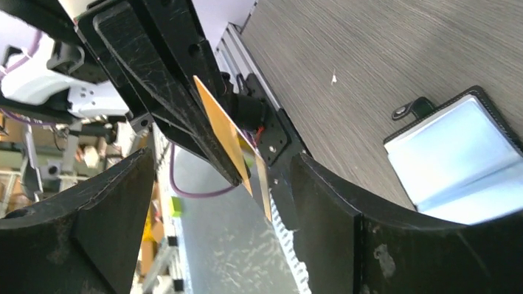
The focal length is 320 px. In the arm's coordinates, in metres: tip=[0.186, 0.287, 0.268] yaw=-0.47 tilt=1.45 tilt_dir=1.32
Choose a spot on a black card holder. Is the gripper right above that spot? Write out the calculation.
Black card holder: at (420, 107)
Where the gripper would land: (487, 203)
Gap right in the image ≈ -0.028 m
Gap up in the image ≈ 0.099 m
Image right, in the arm's axes = (cos(yaw), sin(yaw)) = (cos(-0.47), sin(-0.47)) = (0.892, -0.453)
Image up, in the arm's axes = (-sin(yaw), cos(yaw)) = (0.453, 0.892)
Move = gap right * image right + gap up * image up = -0.028 * (0.892, -0.453) + 0.099 * (0.453, 0.892) = (0.020, 0.101) m
Target = tip + move = (0.186, 0.287) + (0.020, 0.101) = (0.206, 0.388) m
Length of the move = sqrt(0.020^2 + 0.101^2) = 0.103 m
Lined up (within 0.02 m)? 0.103 >= 0.02, so no
